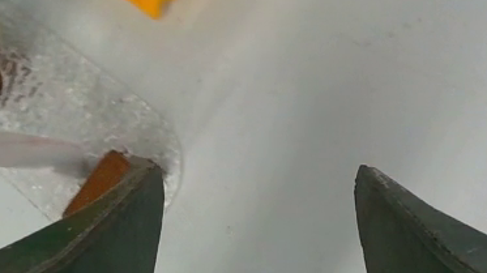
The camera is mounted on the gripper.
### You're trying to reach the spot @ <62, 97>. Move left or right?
left

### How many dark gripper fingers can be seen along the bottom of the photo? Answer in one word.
Two

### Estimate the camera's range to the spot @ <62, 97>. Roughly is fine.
18 inches

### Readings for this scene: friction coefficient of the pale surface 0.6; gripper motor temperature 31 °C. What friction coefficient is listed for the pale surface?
0.6

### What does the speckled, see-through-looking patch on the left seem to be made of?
It looks like clear or translucent plastic, though the blur makes it hard to be certain.

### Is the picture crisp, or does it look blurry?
The picture looks rather soft and blurry.

